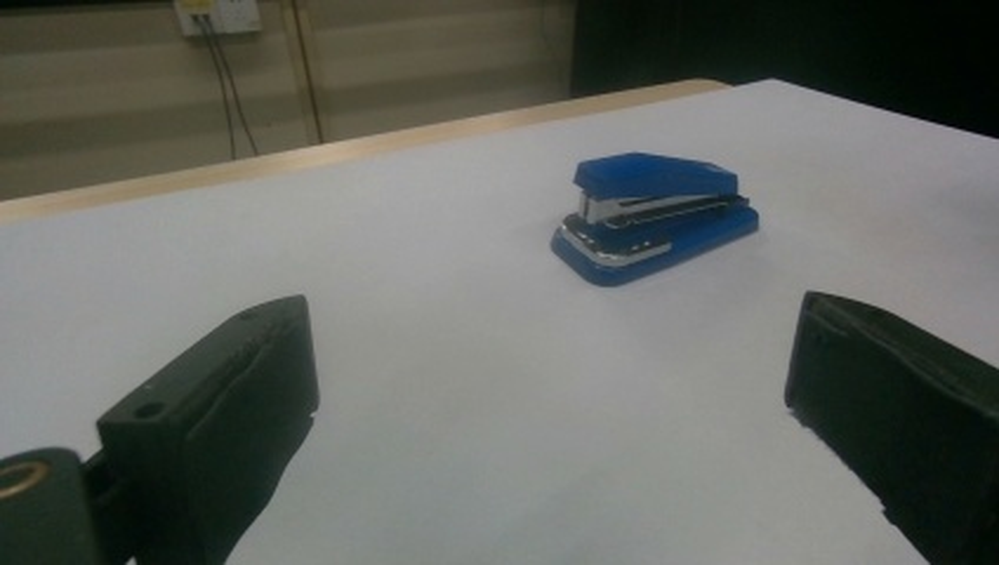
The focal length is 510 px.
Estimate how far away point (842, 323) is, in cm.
7.9
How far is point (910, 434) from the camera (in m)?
0.069
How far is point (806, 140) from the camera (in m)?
0.456
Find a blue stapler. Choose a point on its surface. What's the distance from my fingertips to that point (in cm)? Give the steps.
Where the fingertips would meet: pixel (543, 316), depth ≈ 11.4 cm
Blue stapler: pixel (663, 208), depth ≈ 29.8 cm
Forward = object depth − fingertip depth = 29.8 − 11.4 = 18.4 cm
Right of the fingertips ≈ 8.5 cm
Down from the fingertips ≈ -5.1 cm
Distance = √(forward² + right² + down²) = √(18.4² + 8.5² + (-5.1)²) = 20.9 cm
